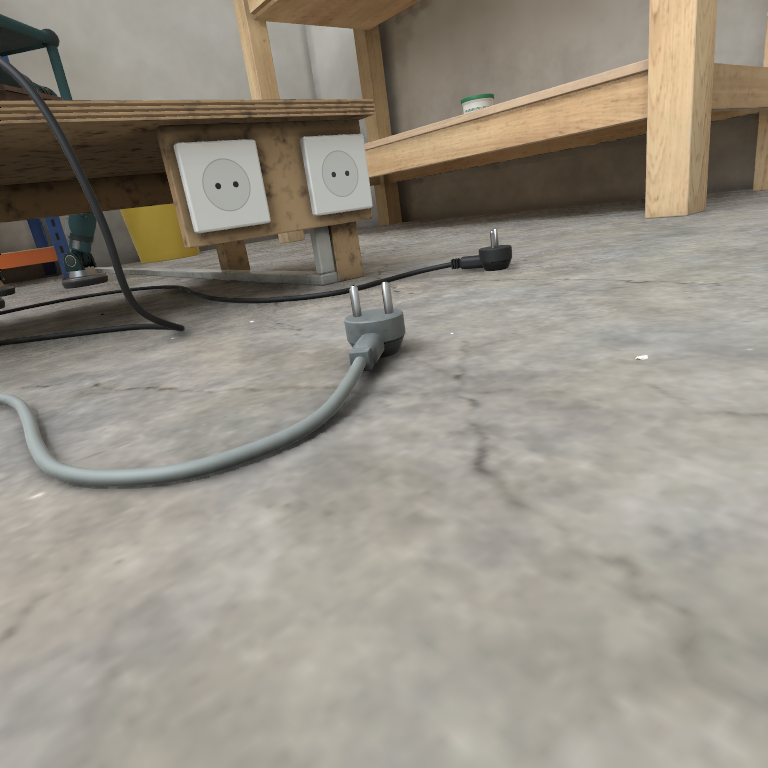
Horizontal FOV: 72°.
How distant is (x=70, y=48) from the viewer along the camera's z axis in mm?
1868

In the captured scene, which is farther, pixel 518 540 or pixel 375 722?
pixel 518 540

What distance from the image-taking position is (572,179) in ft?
5.259

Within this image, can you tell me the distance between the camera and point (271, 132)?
0.567 meters

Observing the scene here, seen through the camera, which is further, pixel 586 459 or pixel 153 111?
pixel 153 111

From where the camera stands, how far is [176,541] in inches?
6.20

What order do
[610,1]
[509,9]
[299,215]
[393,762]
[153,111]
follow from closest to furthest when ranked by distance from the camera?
[393,762] → [153,111] → [299,215] → [610,1] → [509,9]

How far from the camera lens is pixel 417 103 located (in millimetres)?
1992

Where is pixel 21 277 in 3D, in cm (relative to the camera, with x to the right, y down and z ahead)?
(-129.7, -38.1, 189.6)

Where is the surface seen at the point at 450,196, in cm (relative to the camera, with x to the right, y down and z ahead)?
(25.1, -70.9, 200.3)

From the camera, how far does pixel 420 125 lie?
2014 mm

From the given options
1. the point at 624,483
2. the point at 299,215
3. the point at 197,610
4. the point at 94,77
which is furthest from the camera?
the point at 94,77

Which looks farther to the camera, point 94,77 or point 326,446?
point 94,77

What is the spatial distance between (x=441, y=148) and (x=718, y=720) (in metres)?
1.313

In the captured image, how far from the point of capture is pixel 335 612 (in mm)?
121

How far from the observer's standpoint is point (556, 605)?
0.373 feet

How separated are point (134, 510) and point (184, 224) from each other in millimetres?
420

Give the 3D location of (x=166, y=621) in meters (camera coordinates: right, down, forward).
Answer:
(-0.052, 0.056, 0.126)

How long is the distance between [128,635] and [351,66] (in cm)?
250.9

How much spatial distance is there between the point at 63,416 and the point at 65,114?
29.0cm

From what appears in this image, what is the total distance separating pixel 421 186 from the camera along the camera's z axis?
2106 millimetres

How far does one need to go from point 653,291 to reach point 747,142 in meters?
1.187

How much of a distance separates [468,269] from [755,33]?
110.7 cm
